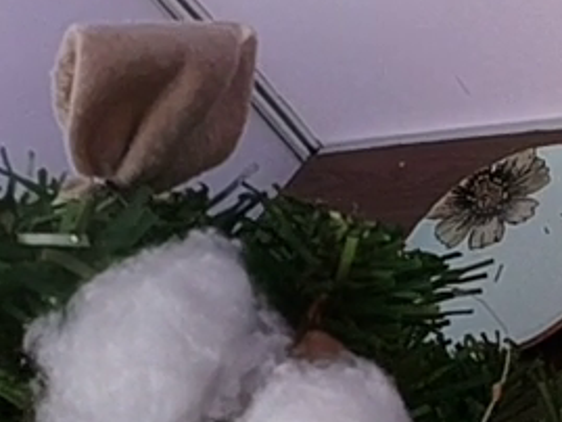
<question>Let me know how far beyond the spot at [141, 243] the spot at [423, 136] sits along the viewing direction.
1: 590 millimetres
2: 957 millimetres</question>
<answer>1</answer>
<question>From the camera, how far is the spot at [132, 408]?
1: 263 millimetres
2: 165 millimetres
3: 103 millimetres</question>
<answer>3</answer>
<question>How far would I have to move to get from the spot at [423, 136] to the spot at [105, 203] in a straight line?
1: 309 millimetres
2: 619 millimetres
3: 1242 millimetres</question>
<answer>2</answer>
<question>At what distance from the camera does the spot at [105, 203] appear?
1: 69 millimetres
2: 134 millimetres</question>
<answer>2</answer>
